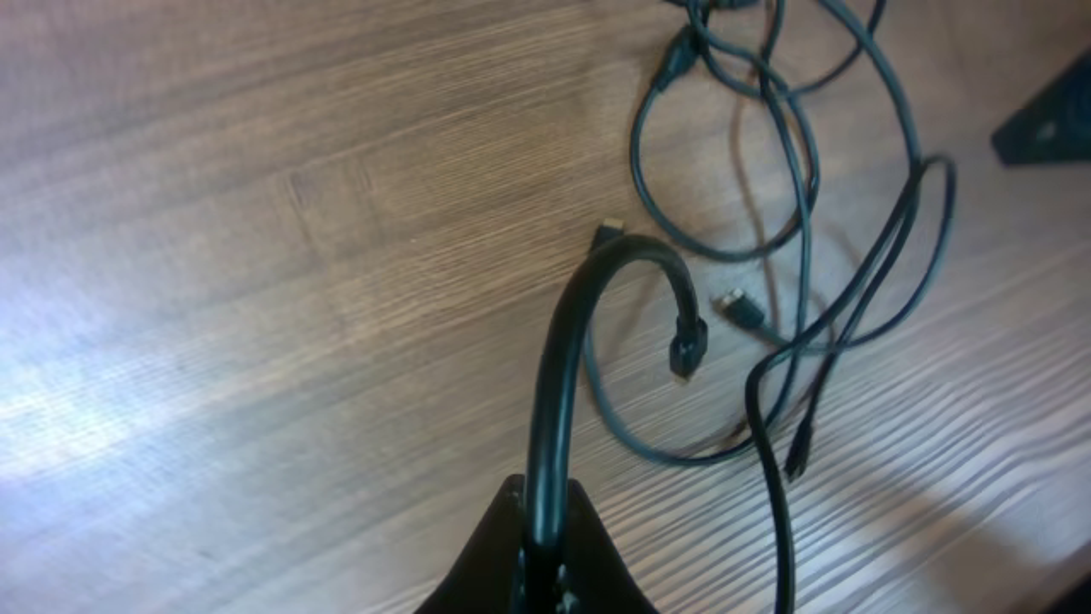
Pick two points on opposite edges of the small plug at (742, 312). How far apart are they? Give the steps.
Physical size: about 2.9 cm
Opposite edges: (724, 295), (757, 327)
Apparent size = sqrt((757 - 724)^2 + (327 - 295)^2) = 46 px
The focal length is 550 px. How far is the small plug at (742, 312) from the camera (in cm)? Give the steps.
Distance from the camera = focal length * physical size / apparent size = 550 * 2.9 / 46 = 34.7 cm
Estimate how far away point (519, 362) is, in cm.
30.7
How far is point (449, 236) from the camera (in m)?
0.30
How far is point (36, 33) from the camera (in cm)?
25.7
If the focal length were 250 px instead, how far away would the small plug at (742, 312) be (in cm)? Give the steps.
Distance from the camera = focal length * physical size / apparent size = 250 * 2.9 / 46 = 15.8 cm
